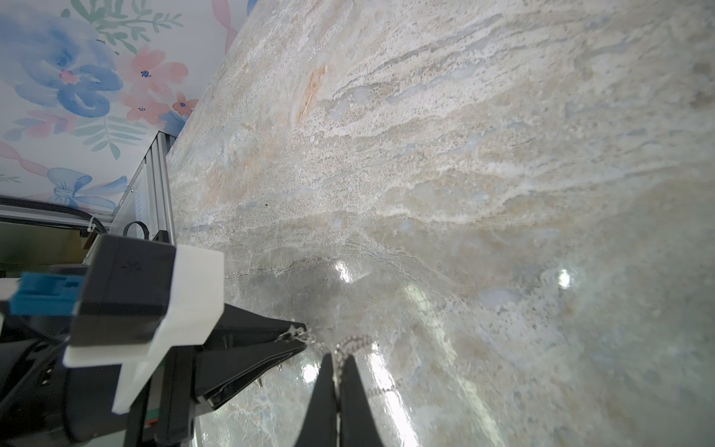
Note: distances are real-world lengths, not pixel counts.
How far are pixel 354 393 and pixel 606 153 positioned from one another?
15.8 centimetres

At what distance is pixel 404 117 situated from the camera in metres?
0.19

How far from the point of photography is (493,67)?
0.520 feet

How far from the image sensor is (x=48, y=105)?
1.319 ft

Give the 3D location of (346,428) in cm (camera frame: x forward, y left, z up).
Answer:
(6.1, -0.1, -4.7)

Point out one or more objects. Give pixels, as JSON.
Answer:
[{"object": "chain", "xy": [350, 343]}]

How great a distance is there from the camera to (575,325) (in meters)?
0.12

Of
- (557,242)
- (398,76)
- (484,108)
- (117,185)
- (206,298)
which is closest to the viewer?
(206,298)

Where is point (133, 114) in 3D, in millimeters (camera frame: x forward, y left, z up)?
(460, 382, 188)

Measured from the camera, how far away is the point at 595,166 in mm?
125

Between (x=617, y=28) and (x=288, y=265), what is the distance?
0.26 meters

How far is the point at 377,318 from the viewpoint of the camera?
181 mm

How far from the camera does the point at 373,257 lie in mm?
190

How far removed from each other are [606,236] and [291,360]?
0.746ft

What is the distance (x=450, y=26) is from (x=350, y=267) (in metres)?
0.18

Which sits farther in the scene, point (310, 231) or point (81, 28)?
point (81, 28)

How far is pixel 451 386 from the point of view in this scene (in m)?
0.15

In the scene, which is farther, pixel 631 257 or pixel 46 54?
pixel 46 54
